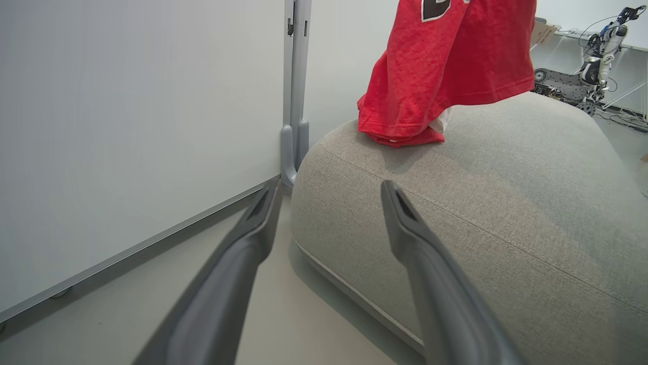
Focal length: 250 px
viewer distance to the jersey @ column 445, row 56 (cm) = 29.7
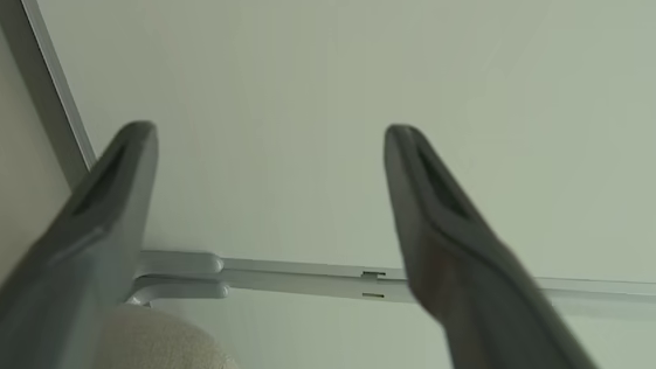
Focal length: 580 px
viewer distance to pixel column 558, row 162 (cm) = 74.6
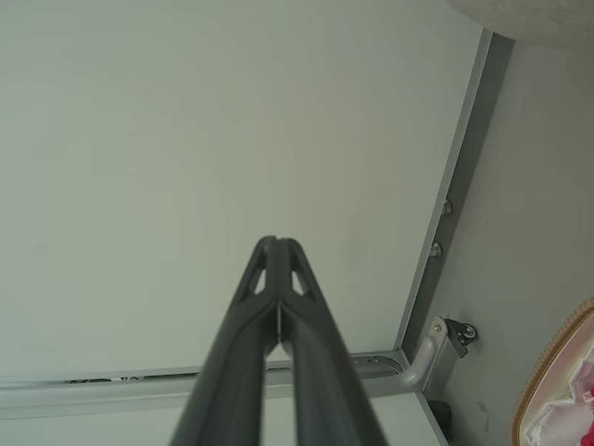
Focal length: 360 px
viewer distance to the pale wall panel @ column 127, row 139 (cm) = 59.0
